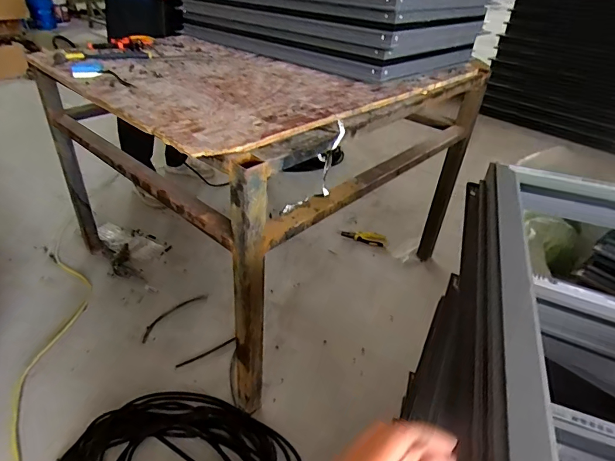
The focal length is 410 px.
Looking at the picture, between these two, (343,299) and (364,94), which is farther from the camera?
(343,299)

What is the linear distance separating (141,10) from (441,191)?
1.26 meters

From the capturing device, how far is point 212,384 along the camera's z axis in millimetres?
1171

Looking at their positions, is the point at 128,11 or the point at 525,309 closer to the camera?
the point at 525,309

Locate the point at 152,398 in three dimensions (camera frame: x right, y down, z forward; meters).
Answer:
(-0.410, 0.444, 1.044)

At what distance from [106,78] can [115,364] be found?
0.77m

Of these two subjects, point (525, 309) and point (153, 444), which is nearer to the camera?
point (525, 309)

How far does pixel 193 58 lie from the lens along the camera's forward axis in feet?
3.67

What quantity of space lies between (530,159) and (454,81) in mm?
910

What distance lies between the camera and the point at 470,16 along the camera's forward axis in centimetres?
116.4

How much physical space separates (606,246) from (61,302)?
4.948 ft

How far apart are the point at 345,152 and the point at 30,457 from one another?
193.8cm

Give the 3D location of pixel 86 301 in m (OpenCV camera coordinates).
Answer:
(-0.723, 0.232, 1.273)

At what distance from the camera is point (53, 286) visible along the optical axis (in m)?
1.28

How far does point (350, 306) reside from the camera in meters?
1.40

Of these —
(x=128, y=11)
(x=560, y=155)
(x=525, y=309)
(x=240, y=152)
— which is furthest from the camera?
(x=560, y=155)

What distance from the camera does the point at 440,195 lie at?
1506mm

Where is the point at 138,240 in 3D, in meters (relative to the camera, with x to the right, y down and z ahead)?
(-0.661, 0.040, 1.538)

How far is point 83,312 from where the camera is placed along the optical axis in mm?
1240

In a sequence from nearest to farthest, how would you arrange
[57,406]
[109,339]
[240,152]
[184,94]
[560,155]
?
[240,152] < [184,94] < [57,406] < [109,339] < [560,155]

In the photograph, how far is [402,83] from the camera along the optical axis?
3.435 feet

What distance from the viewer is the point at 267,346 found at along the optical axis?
1.25 meters

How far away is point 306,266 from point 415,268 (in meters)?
0.42
